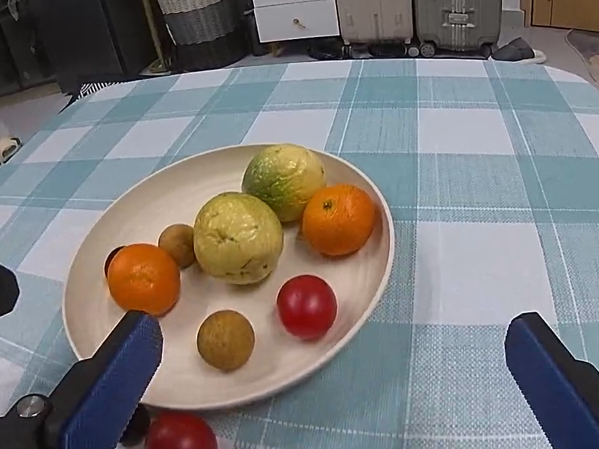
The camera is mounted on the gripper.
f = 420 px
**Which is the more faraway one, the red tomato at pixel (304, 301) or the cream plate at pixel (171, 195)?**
cream plate

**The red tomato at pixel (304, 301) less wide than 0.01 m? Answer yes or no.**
no

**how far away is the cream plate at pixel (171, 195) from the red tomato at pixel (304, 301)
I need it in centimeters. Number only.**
15.5

